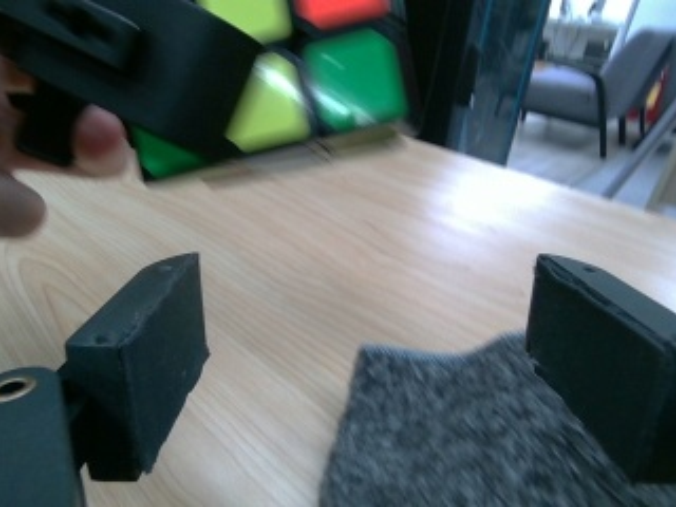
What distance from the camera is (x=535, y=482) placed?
127 mm

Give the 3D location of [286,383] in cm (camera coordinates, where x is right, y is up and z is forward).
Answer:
(-2.5, -6.3, 22.3)

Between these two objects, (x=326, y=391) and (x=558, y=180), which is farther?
(x=558, y=180)

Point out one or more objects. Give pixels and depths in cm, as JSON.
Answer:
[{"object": "cloth", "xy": [453, 434], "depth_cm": 15.3}]

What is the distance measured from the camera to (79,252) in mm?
309

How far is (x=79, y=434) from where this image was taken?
0.064 m

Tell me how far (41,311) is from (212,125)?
22.9cm

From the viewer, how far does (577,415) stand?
3.34 inches

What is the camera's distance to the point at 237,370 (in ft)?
0.747

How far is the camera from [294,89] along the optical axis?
3.61 inches

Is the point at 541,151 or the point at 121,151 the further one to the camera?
the point at 541,151

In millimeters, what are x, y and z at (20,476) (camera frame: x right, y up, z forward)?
(-33, -23, 46)

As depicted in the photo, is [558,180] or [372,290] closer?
[372,290]

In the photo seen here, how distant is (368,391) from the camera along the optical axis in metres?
0.190

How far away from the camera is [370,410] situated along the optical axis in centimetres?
18.6

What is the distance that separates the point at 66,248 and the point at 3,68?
8.06 inches

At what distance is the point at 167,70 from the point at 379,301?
0.744 ft

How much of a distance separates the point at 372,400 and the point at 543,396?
6.9 cm
